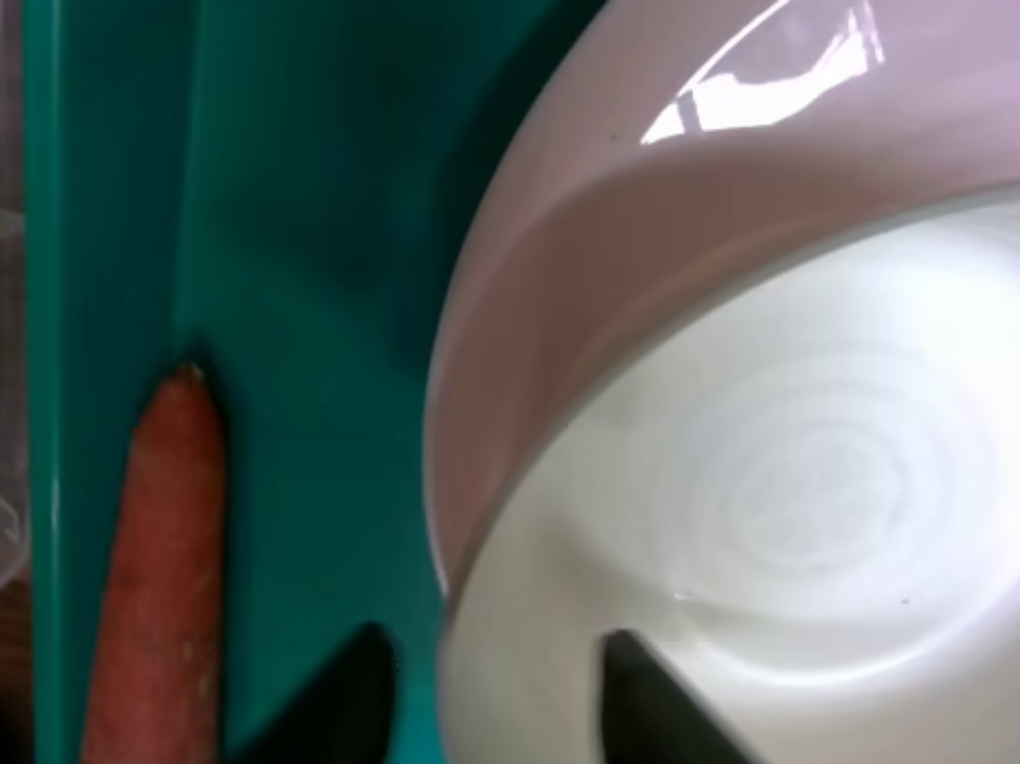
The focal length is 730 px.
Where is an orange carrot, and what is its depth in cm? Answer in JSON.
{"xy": [152, 704], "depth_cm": 12.9}
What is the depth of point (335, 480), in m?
0.132
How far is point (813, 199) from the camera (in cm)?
10.1
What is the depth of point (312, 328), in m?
0.120
